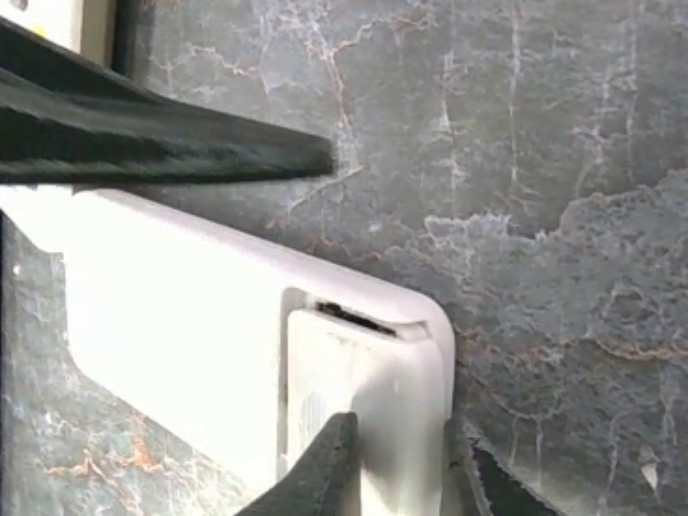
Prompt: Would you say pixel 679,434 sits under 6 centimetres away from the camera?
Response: no

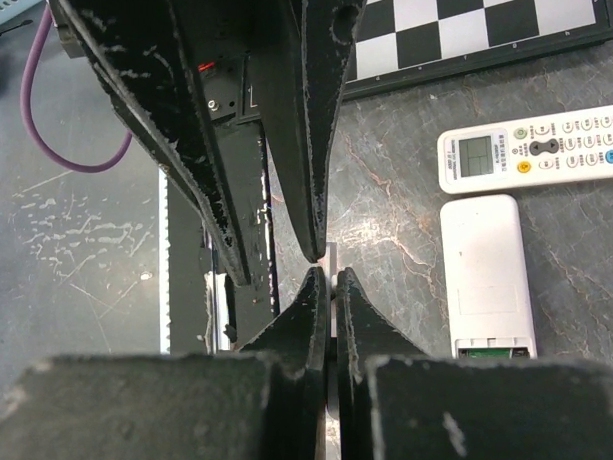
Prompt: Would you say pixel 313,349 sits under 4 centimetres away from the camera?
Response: no

